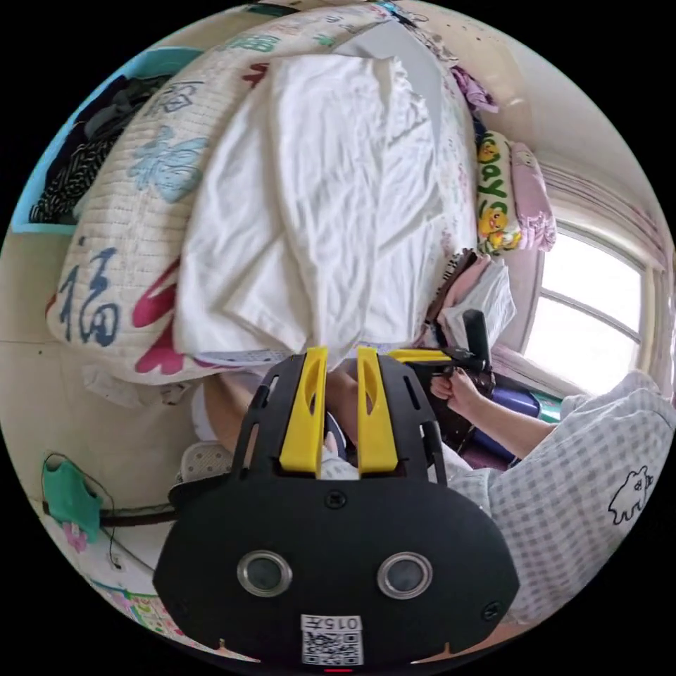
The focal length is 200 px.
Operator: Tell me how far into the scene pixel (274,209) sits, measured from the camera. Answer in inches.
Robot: Approximately 6.8 inches.
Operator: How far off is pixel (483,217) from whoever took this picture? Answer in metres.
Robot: Roughly 0.894 metres.
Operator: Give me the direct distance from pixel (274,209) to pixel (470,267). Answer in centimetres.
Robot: Straight line: 75.3 centimetres.
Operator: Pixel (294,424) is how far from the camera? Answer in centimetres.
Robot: The depth is 7.4 centimetres.
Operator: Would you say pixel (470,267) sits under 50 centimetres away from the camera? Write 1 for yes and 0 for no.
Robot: 0
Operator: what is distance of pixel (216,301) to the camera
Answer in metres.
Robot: I'd say 0.164 metres.
